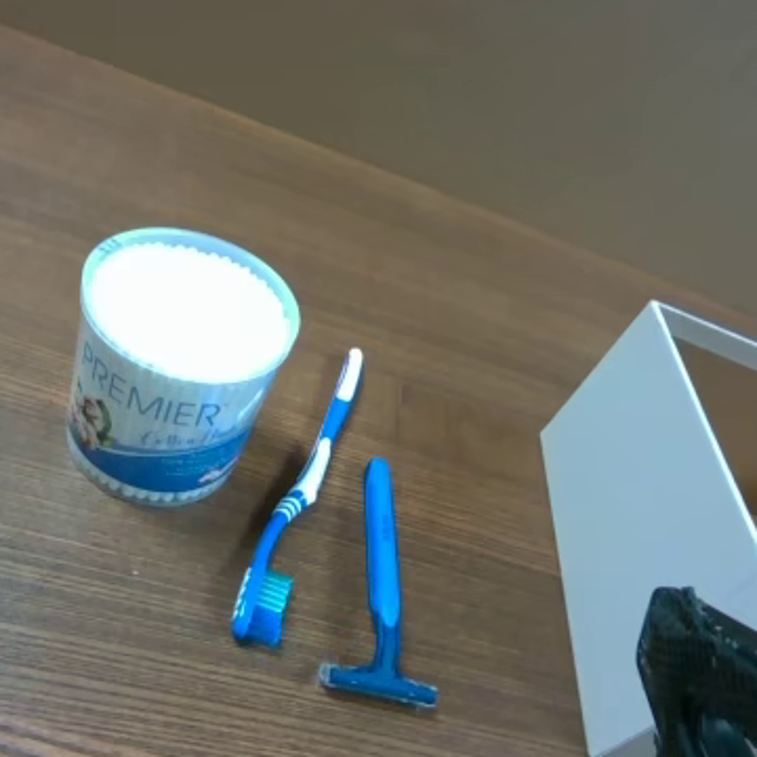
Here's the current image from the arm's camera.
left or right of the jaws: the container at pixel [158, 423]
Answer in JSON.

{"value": "left"}

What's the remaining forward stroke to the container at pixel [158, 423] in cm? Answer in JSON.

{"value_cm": 13.7}

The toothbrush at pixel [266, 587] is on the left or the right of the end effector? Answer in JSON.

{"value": "left"}

